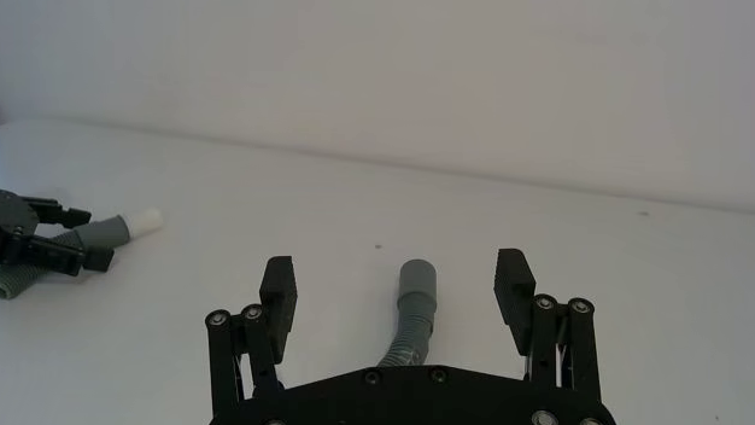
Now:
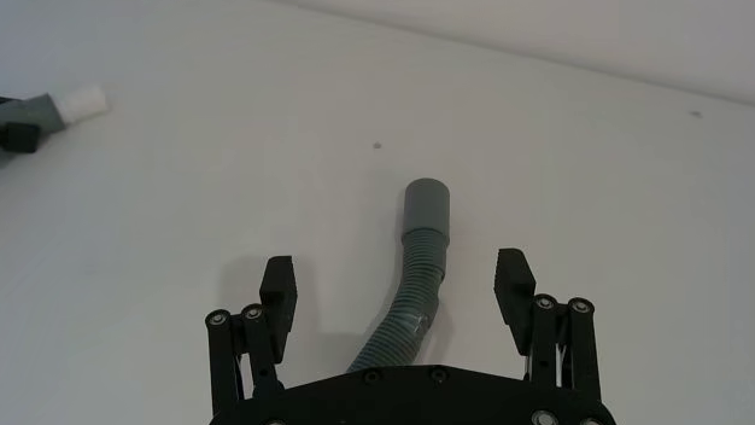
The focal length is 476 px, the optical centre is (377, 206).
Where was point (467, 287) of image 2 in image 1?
[452, 336]
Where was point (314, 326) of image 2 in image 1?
[329, 370]
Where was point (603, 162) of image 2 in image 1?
[558, 245]
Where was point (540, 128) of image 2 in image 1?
[506, 225]
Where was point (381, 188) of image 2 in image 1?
[381, 273]
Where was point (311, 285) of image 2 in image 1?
[326, 342]
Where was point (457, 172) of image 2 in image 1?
[441, 258]
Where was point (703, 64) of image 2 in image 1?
[627, 172]
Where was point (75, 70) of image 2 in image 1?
[139, 207]
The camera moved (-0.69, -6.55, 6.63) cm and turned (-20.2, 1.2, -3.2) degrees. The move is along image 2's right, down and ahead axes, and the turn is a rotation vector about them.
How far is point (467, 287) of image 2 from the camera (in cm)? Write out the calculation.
Match in image 1: (452, 336)
Lens distortion: small
Without the rotation = (452, 336) rotated by (20.2, -1.2, 3.2) degrees = (437, 168)
Disparity in y = 168 - 287 = -119 px
Pixels from centre = 168 - 206 = -38 px
Depth = (focal length * move down - pixels from centre * move ahead) / disparity = (476 * (-6.55) - (-38) * 6.63) / (-119) = (-3117.8 - (-251.94)) / (-119) = -2865.86 / (-119) = 24.1 cm
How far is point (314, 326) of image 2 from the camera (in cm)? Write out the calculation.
Match in image 1: (329, 370)
Lens distortion: small
Without the rotation = (329, 370) rotated by (20.2, -1.2, 3.2) degrees = (318, 193)
Disparity in y = 193 - 326 = -133 px
Pixels from centre = 193 - 206 = -13 px
Depth = (focal length * move down - pixels from centre * move ahead) / disparity = (476 * (-6.55) - (-13) * 6.63) / (-133) = (-3117.8 - (-86.19)) / (-133) = -3031.61 / (-133) = 22.8 cm
